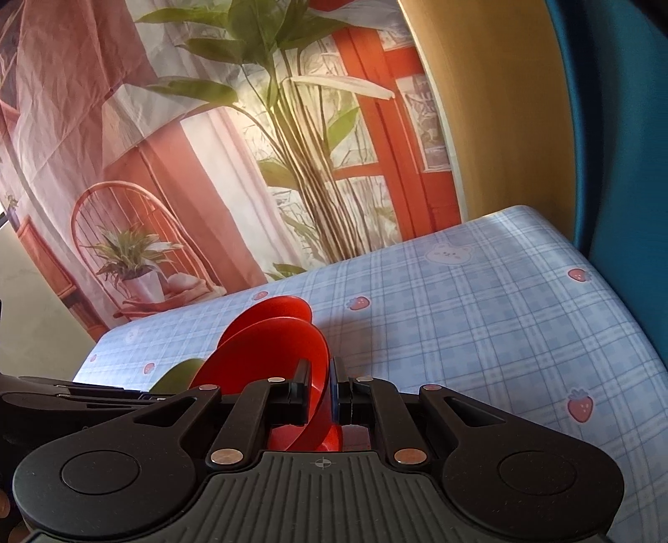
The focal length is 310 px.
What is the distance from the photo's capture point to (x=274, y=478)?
5.0 cm

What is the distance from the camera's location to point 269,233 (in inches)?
21.95

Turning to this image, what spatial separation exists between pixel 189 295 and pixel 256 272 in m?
0.194

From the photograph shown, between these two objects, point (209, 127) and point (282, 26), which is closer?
point (282, 26)

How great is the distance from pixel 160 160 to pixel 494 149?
582 mm

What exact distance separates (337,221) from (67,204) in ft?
2.175

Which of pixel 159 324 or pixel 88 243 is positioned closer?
pixel 159 324

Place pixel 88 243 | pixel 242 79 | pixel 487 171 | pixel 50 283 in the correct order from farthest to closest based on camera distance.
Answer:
1. pixel 50 283
2. pixel 88 243
3. pixel 487 171
4. pixel 242 79

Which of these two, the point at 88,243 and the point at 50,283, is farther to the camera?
the point at 50,283

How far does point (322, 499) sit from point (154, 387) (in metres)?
0.346

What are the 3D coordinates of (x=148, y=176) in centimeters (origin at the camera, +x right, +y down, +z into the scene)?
(-32.3, -21.7, 50.4)

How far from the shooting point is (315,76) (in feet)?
1.199

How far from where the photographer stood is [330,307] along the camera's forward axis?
397 millimetres

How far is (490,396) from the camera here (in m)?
0.217

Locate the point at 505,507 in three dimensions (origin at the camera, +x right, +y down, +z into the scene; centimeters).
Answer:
(3.2, 3.7, 3.7)

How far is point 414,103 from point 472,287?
263 mm

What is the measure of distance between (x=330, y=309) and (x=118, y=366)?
435 millimetres

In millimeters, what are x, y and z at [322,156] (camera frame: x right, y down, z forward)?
(4, -204, 445)

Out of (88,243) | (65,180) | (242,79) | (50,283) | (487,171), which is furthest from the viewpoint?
(50,283)

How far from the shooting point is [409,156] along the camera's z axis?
0.417m

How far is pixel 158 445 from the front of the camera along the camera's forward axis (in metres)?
0.056

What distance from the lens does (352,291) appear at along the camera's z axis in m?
0.403

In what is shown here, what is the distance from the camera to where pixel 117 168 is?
1.626 ft
